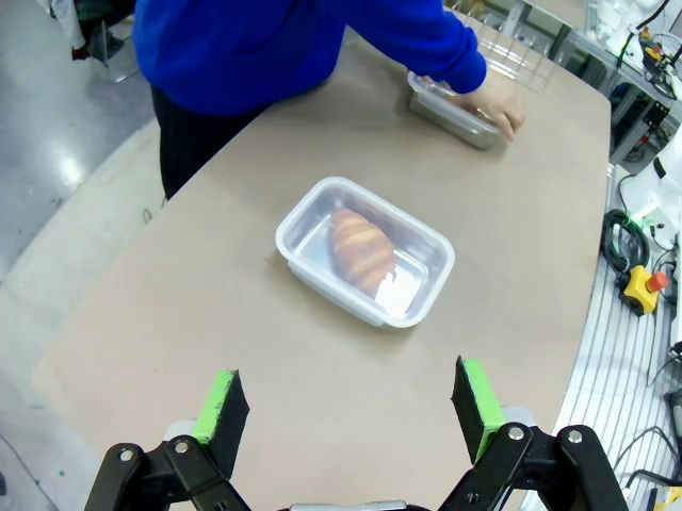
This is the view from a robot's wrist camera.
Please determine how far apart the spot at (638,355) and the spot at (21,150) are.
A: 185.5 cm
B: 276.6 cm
B: 276.6 cm
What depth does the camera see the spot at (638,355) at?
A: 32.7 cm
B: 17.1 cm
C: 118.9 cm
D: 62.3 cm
D: 62.3 cm
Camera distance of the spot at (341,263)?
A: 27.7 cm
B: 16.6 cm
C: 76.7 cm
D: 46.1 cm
D: 46.1 cm
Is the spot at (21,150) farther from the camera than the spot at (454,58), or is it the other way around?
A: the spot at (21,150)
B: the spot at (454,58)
A: the spot at (21,150)
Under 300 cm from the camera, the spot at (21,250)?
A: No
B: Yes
B: Yes
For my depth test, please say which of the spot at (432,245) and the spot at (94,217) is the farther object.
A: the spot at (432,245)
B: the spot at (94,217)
B: the spot at (94,217)
